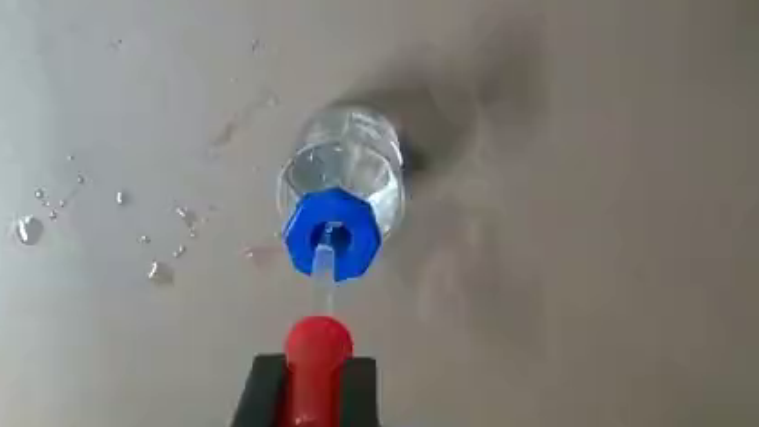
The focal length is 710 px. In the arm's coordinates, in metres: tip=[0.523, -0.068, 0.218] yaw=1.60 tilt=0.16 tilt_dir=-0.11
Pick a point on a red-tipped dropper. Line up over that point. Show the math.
Red-tipped dropper: pixel (313, 389)
Where the gripper would land: (340, 211)
Error right in the picture ≈ 0.000 m
Error up in the picture ≈ 0.009 m, ignoring height (the point only appears below the landing spot because of the viewpoint)
Picture right, in the arm's axes = (cos(yaw), sin(yaw)) = (cos(1.60), sin(1.60)) = (-0.029, 1.000)
Picture up, in the arm's axes = (-sin(yaw), cos(yaw)) = (-1.000, -0.029)
Move = error right × picture right + error up × picture up = 0.000 × (-0.029, 1.000) + 0.009 × (-1.000, -0.029) = (-0.009, 0.000) m
Goal = tip + move = (0.523, -0.068) + (-0.009, 0.000) = (0.514, -0.068) m
Distance to move = √((-0.009)² + 0.000²) = 0.009 m
Lined up to begin with (within 0.02 m)? 0.009 < 0.02, so yes
